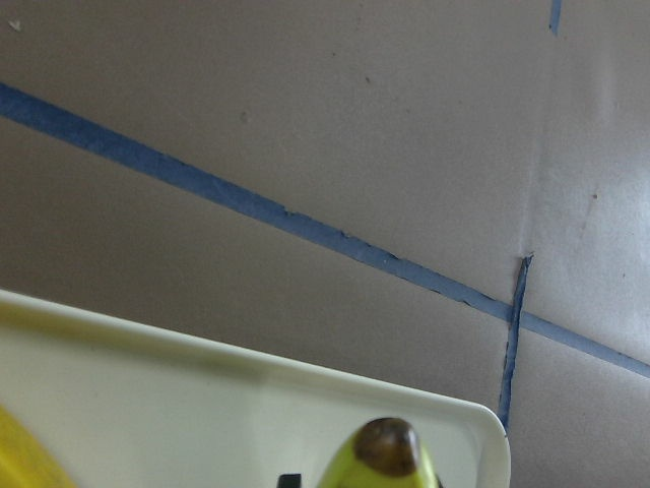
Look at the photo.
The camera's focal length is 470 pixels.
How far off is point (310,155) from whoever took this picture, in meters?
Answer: 0.207m.
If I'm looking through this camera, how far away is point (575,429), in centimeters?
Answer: 31.3cm.
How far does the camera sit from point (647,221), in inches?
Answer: 15.7in.
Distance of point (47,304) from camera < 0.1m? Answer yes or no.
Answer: No.
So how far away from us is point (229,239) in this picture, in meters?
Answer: 0.183m.
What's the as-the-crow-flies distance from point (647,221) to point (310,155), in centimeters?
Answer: 34.1cm.
